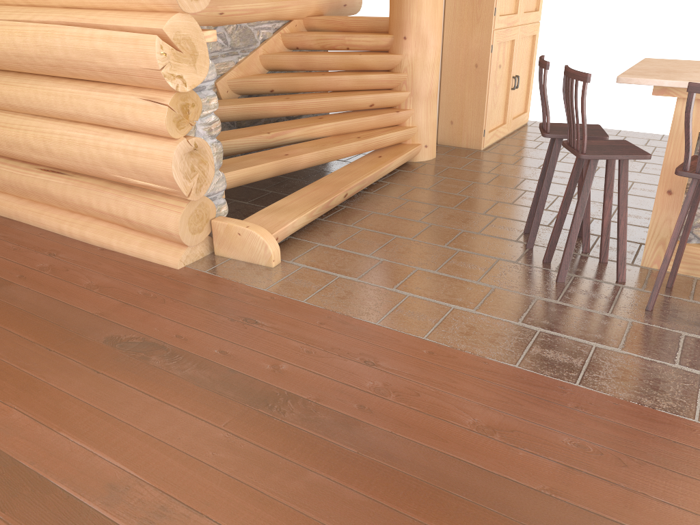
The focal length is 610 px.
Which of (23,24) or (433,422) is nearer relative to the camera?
(433,422)

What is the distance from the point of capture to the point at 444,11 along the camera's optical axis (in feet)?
22.3

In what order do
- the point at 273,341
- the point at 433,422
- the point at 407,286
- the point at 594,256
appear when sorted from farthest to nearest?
the point at 594,256 → the point at 407,286 → the point at 273,341 → the point at 433,422

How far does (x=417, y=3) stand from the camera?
6033mm

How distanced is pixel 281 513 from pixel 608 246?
9.82ft

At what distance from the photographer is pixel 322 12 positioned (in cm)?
688

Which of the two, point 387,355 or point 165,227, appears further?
point 165,227

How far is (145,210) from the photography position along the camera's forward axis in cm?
420

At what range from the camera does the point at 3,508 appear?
7.44 ft

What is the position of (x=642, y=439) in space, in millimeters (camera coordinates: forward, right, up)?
(2599, 1253, -761)

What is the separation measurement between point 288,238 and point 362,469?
2504 millimetres

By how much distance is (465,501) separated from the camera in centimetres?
229

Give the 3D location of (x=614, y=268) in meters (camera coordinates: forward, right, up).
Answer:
(4.16, 1.81, -0.04)

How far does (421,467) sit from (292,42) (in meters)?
5.22

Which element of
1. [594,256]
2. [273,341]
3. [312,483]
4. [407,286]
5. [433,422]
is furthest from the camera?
[594,256]

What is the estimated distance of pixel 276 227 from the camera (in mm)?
4340

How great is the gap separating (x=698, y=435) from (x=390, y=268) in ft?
6.86

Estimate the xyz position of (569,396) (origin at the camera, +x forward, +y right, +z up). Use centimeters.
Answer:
(287, 104, -64)

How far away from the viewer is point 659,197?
398 cm

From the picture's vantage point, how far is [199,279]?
4017 mm

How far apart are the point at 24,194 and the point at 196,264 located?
186cm

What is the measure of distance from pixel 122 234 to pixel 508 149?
4.59m
